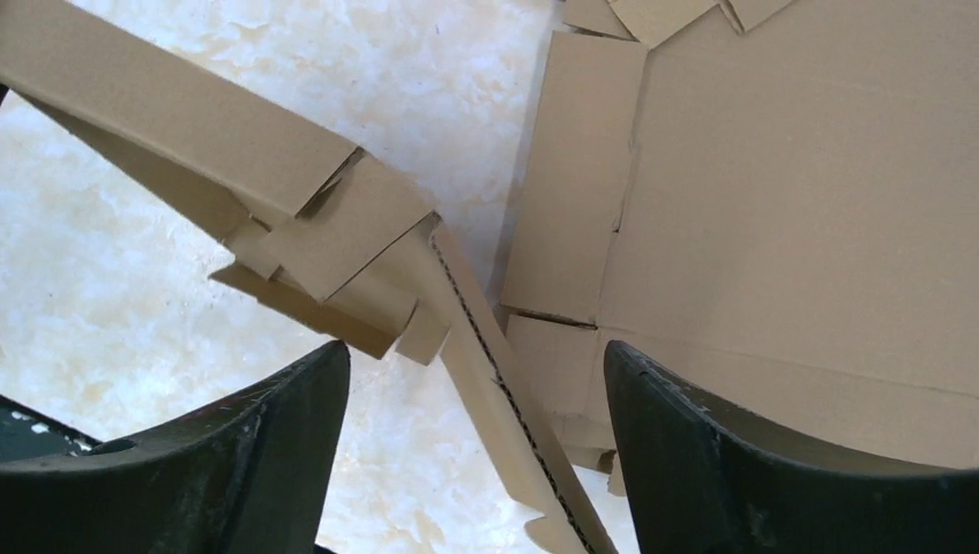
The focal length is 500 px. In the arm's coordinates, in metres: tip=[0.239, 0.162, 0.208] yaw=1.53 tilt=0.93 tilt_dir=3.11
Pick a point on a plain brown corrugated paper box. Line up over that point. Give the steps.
Plain brown corrugated paper box: pixel (746, 239)
Spot straight below the gripper: (484, 327)
Gap right in the picture ~ 0.168 m
Gap up in the picture ~ 0.056 m
Picture right, in the arm's axes = (cos(yaw), sin(yaw)) = (cos(1.53), sin(1.53)) = (0.041, 0.999)
Picture up, in the arm's axes = (-sin(yaw), cos(yaw)) = (-0.999, 0.041)
Move = gap right * picture right + gap up * picture up = 0.168 * (0.041, 0.999) + 0.056 * (-0.999, 0.041) = (-0.049, 0.170) m
Goal = tip + move = (0.239, 0.162) + (-0.049, 0.170) = (0.190, 0.332) m
Distance to move = sqrt((-0.049)**2 + 0.170**2) = 0.177 m
Lined up already (within 0.02 m)? 0.177 >= 0.02, so no
